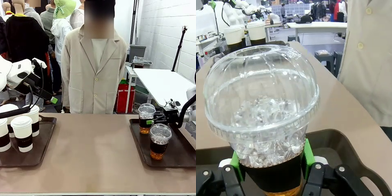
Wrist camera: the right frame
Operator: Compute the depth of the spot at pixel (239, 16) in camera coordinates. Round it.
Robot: 2.22 meters
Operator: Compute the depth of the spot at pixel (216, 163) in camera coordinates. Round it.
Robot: 0.22 meters
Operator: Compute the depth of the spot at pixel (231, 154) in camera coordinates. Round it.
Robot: 0.23 meters
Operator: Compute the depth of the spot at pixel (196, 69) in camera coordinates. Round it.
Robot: 3.07 meters
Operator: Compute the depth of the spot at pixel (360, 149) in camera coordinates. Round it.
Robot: 0.24 meters
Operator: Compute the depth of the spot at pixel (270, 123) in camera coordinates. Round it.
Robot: 0.08 meters
